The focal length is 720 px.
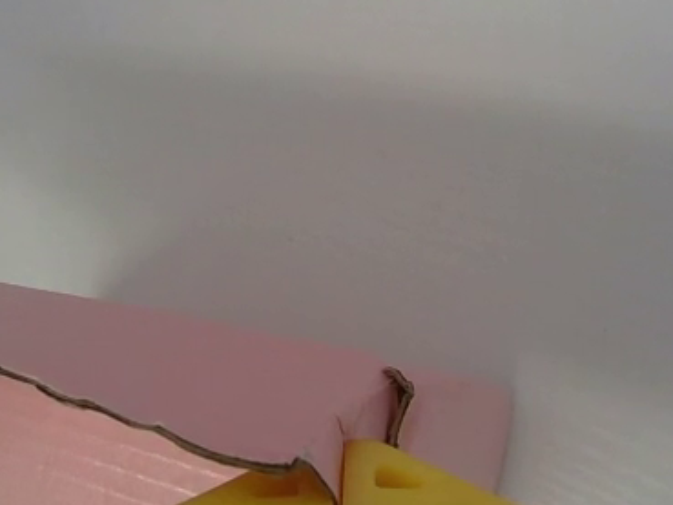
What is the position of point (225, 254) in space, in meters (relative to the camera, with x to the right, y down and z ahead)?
(-0.038, 0.000, 0.245)

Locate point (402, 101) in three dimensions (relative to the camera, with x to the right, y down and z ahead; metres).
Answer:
(0.021, -0.050, 0.232)

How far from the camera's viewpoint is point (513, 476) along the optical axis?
0.195 meters

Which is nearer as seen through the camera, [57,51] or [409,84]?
[409,84]

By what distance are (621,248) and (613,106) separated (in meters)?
0.042

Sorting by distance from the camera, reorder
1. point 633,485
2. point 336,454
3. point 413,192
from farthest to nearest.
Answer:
point 413,192 > point 633,485 > point 336,454

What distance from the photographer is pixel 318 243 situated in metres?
0.232

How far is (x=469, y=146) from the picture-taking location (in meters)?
0.220

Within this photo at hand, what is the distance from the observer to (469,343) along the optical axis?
0.207 metres

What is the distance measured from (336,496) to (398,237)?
0.148m

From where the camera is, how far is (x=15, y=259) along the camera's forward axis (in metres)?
0.281

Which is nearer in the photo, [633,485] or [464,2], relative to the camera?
[633,485]

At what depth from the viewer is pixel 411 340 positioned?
0.702 feet

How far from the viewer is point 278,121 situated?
9.79 inches

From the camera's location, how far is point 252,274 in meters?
0.239

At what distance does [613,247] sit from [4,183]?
0.236 m

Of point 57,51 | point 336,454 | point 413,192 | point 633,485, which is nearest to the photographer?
point 336,454

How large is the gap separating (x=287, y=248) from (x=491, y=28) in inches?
3.84

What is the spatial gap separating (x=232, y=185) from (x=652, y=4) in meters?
0.146

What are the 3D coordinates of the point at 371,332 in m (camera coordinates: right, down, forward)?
(0.011, 0.024, 0.219)

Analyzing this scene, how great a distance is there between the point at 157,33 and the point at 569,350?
0.195 meters

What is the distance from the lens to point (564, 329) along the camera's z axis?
0.650 feet

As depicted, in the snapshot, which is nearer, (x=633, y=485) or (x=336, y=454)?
(x=336, y=454)
